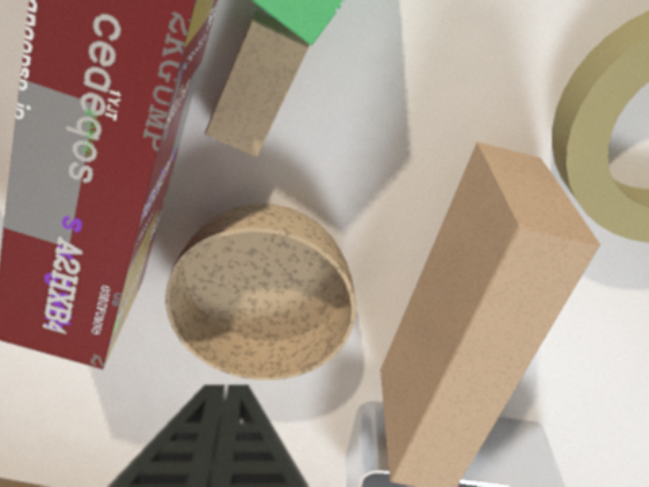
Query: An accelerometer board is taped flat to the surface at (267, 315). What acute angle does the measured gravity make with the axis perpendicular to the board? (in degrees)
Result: approx. 0 degrees
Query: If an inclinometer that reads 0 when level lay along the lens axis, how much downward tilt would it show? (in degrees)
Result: approx. 58 degrees
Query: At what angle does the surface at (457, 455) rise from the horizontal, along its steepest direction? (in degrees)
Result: approx. 0 degrees
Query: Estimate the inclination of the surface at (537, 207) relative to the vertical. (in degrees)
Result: approx. 0 degrees
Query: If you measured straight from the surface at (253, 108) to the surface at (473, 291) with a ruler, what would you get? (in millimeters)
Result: approx. 131 millimetres
